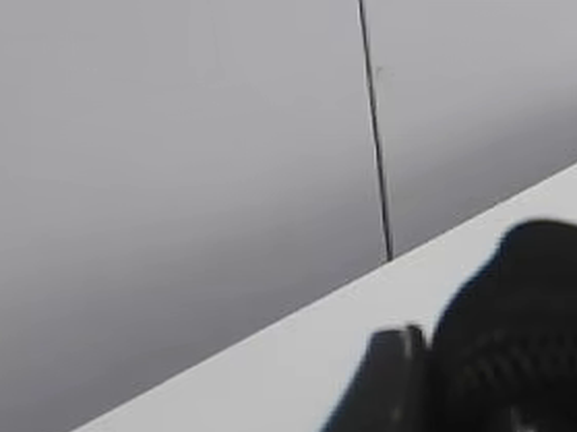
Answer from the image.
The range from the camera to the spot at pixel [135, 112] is twenty-four inches.
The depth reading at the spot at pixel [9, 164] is twenty-three inches.
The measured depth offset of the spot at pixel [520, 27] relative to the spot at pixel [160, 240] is six inches.
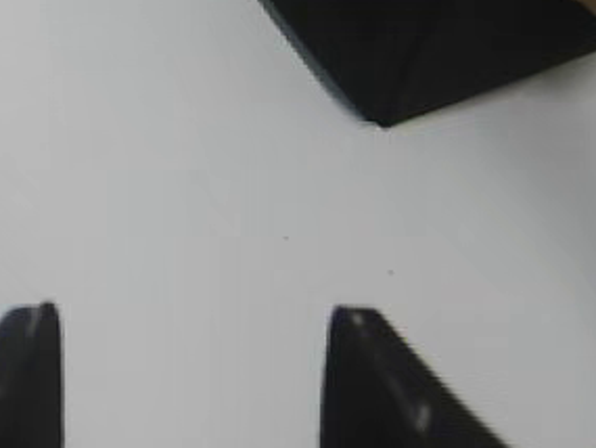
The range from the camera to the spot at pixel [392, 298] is fifteen inches.
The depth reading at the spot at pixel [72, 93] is sixteen inches.
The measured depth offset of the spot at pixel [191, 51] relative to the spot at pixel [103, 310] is three inches.
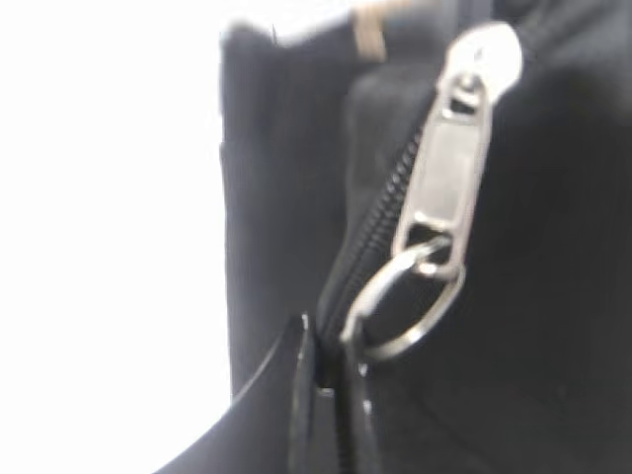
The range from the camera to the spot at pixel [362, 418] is three inches.
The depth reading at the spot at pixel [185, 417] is eleven inches.
